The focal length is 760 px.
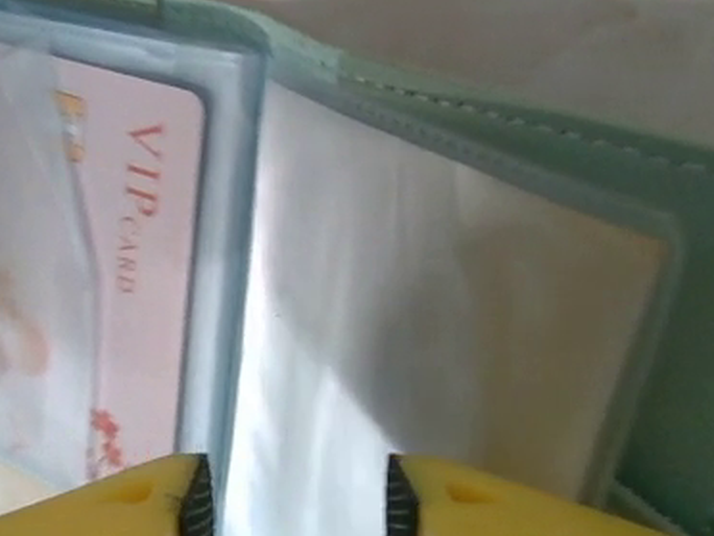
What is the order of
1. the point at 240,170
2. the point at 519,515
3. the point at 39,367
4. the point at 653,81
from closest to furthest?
1. the point at 519,515
2. the point at 653,81
3. the point at 240,170
4. the point at 39,367

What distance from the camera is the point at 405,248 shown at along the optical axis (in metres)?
0.111

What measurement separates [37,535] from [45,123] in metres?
0.077

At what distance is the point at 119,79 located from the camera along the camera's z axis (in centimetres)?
11.6

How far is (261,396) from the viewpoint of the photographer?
0.426 ft

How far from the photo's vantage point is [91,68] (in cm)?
11.7

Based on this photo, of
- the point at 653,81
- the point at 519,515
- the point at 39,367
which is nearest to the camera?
the point at 519,515

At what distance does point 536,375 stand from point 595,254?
0.019 m

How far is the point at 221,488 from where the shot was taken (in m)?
0.139

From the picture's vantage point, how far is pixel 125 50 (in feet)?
0.377

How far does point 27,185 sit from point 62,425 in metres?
0.049

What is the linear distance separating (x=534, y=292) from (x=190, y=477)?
0.051m

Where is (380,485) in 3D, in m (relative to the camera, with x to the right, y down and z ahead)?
(0.004, 0.034, 0.123)

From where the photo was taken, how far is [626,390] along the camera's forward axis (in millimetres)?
102

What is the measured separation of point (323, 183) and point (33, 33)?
56 mm

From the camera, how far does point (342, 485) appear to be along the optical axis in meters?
0.127

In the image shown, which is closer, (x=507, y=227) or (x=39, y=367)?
(x=507, y=227)

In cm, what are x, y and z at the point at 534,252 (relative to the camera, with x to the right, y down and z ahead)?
(2.3, -0.2, 10.3)

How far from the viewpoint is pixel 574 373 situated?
104 mm

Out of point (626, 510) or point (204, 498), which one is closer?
point (204, 498)

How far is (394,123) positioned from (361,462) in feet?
0.177

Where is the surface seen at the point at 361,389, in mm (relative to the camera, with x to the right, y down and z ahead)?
(1, 19, 120)

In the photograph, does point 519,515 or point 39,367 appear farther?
point 39,367
